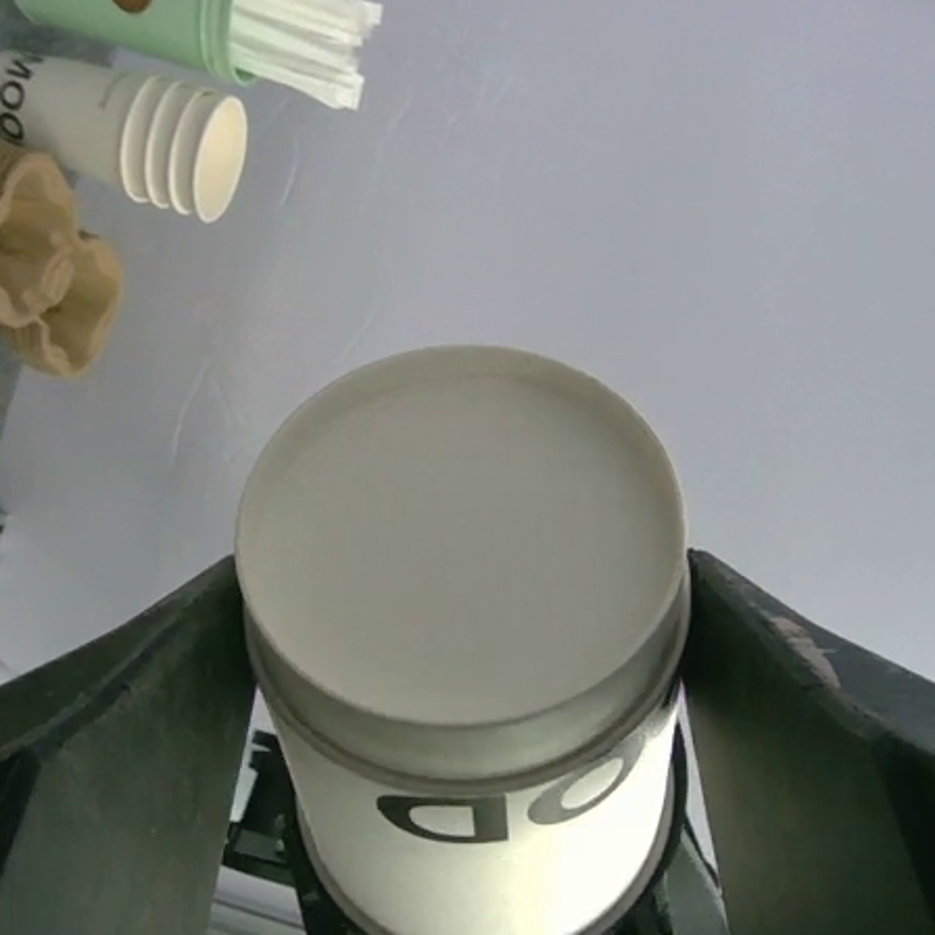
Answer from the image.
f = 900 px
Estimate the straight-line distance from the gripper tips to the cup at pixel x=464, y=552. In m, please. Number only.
0.029
